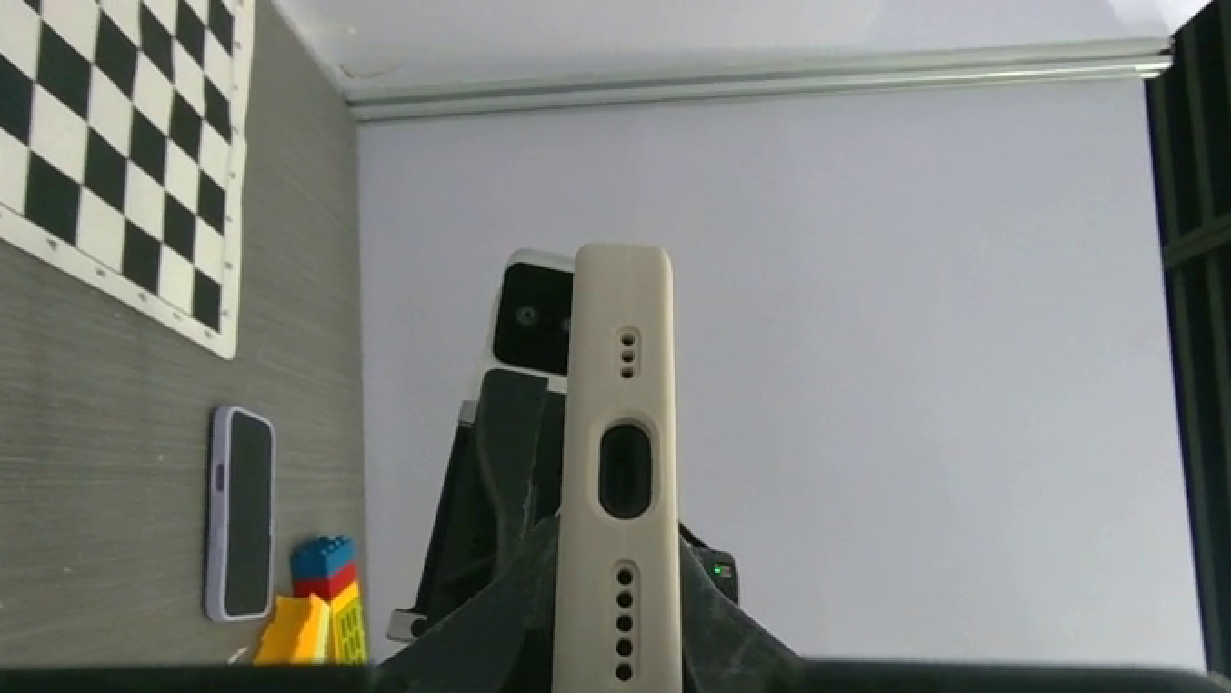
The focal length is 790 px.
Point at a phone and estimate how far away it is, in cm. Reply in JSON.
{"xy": [239, 562], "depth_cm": 55.9}
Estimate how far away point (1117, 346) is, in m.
0.902
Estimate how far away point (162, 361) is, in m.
0.498
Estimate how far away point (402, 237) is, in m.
0.913
